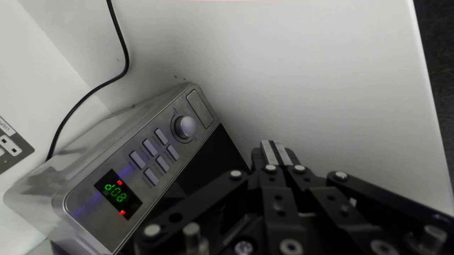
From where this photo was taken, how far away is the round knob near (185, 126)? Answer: 32.6 centimetres.
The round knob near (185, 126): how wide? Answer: 3.2 centimetres.
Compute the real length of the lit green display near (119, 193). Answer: 5.2 centimetres.
